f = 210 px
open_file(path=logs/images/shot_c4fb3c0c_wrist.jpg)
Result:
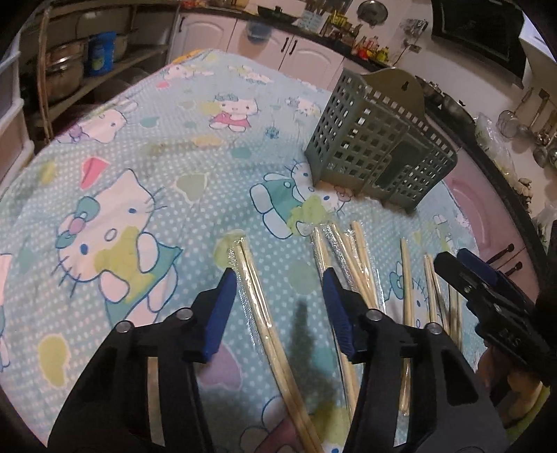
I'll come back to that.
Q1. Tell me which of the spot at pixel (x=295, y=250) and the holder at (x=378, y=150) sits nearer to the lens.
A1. the spot at pixel (x=295, y=250)

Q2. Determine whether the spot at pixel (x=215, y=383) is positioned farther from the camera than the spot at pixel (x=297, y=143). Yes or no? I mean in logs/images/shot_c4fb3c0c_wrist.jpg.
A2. no

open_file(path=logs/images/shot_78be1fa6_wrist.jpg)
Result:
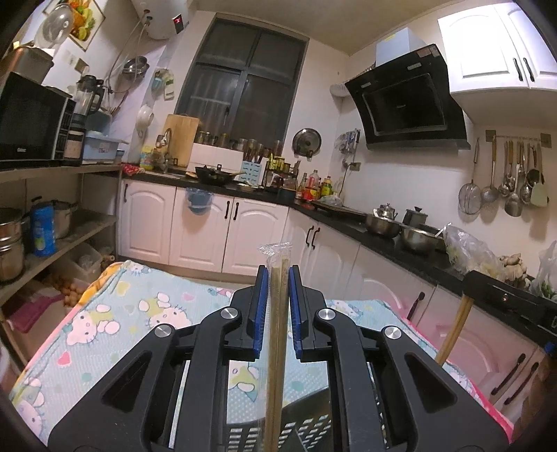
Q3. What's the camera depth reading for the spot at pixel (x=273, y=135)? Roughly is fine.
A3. 80 inches

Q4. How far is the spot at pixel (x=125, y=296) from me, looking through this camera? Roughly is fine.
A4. 13 inches

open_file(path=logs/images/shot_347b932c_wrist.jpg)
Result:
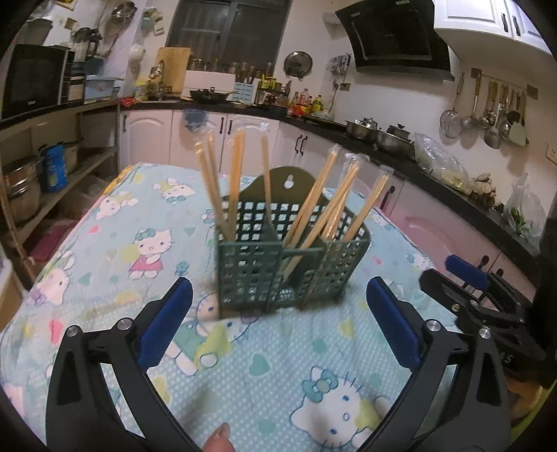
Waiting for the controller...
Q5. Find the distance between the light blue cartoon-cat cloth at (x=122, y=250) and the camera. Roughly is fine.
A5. 11 inches

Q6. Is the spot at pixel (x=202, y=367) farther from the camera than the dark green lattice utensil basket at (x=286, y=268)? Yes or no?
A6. no

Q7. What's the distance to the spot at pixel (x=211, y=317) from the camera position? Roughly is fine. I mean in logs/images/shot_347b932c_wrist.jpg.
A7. 9 inches

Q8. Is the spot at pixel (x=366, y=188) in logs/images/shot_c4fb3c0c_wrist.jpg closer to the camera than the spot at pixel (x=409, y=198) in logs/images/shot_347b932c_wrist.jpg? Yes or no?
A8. yes

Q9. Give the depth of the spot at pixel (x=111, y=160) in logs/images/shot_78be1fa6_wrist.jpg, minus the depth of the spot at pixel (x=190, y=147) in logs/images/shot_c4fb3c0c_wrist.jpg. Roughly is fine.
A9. 33 inches

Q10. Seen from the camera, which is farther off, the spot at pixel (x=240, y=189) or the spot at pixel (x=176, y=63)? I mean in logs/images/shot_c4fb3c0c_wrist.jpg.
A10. the spot at pixel (x=176, y=63)

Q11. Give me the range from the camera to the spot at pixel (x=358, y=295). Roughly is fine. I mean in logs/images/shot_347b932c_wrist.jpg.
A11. 12 inches

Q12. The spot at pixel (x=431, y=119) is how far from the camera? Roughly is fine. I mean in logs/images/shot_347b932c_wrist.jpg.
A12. 36 inches

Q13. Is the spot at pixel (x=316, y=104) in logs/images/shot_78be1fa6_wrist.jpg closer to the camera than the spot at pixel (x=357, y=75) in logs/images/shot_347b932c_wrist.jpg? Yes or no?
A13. no

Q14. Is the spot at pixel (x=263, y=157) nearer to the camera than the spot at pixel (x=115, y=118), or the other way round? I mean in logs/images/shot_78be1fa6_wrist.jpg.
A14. the spot at pixel (x=115, y=118)

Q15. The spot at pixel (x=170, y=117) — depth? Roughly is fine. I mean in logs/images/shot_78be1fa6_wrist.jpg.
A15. 63 inches

